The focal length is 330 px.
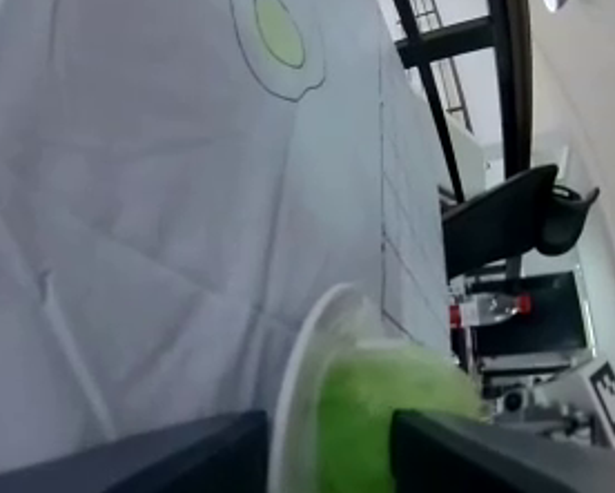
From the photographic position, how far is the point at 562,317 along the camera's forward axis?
1166 mm

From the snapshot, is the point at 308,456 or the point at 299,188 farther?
the point at 299,188

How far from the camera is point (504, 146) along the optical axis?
0.849 meters

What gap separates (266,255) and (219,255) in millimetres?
25

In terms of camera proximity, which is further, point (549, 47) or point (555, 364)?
point (549, 47)

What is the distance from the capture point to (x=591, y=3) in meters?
3.030

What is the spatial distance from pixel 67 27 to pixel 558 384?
1.072 ft

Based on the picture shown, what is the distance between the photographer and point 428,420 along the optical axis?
0.081m

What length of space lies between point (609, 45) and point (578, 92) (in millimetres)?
847

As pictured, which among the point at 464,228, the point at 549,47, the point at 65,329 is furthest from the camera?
the point at 549,47

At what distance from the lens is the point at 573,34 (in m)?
3.203

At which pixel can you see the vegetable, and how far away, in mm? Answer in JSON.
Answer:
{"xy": [366, 447], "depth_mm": 96}

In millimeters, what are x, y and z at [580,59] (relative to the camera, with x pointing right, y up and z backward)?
(3362, 2374, -3130)

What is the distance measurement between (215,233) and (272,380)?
2.11 inches

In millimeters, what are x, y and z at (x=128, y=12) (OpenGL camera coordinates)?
(-52, 66, -79)

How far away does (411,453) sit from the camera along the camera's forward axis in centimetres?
8.2

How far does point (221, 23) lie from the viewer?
0.391 ft

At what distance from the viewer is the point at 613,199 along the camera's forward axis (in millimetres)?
2695
